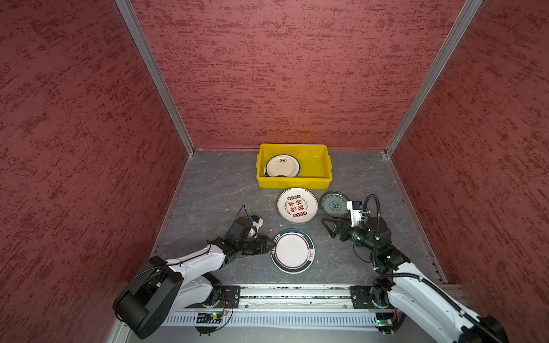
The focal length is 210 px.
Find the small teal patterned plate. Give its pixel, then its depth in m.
(333, 204), 1.010 m
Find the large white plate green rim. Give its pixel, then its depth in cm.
(294, 252), 85.6 cm
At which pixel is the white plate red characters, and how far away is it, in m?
(298, 205), 1.004 m
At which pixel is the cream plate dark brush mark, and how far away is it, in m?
(278, 165), 1.112 m
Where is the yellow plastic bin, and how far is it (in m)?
(316, 165), 1.150 m
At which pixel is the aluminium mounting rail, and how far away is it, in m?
(242, 307), 0.741 m
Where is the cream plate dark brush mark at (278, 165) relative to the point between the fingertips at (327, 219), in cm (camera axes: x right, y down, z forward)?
-19.8, -21.5, 30.3
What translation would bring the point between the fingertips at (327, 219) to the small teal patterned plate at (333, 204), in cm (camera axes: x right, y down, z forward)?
7.3, -2.2, 20.2
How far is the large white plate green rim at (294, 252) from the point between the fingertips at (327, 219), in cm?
20.1
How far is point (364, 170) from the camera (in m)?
1.162
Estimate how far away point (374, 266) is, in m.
0.616
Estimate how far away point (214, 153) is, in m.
1.233
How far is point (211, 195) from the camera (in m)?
1.041
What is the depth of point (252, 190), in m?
1.069
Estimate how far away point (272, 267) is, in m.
0.823
